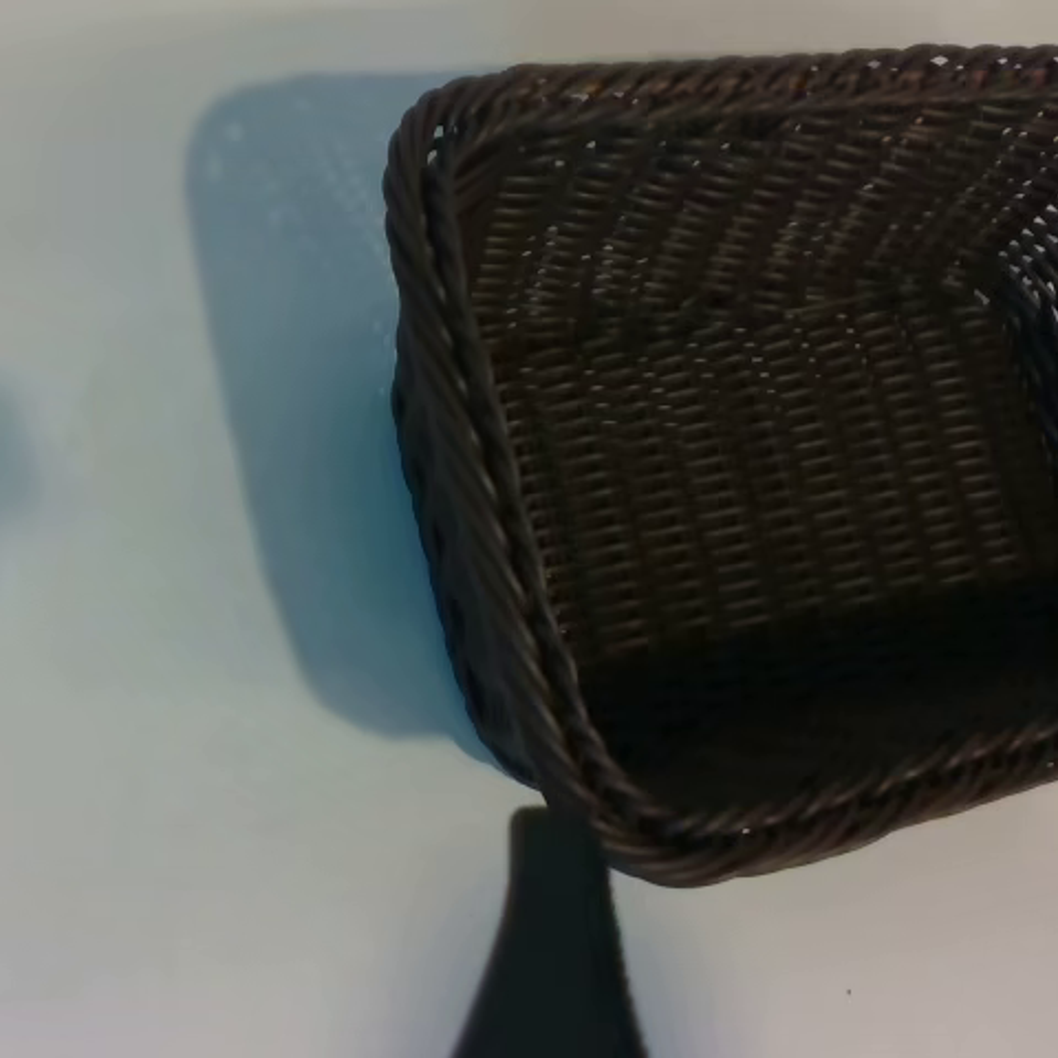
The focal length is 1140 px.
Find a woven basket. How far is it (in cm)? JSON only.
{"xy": [735, 364], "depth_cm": 41.4}
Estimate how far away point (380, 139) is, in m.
0.409
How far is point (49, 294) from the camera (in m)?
0.361
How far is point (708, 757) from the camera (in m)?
0.335
